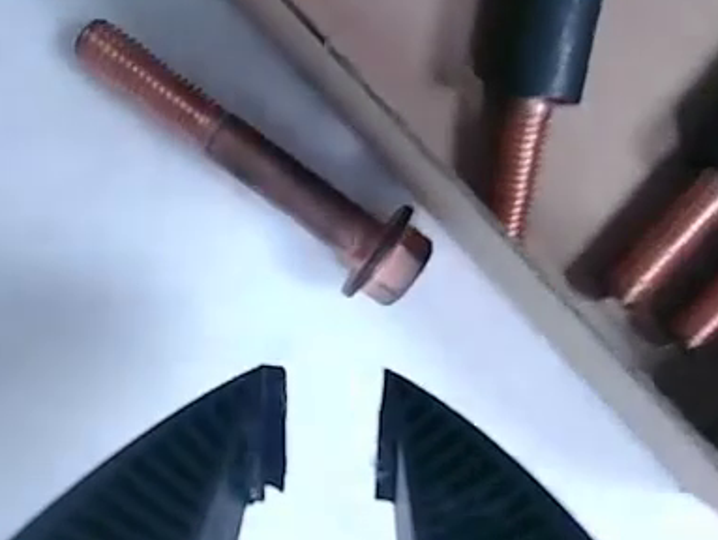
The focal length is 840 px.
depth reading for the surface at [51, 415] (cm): 16.8
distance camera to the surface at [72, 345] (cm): 16.7
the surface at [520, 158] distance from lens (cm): 15.7
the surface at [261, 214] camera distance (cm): 16.8
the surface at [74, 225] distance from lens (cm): 16.4
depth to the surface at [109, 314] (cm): 16.7
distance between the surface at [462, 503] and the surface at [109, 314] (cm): 9.2
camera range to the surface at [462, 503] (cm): 10.2
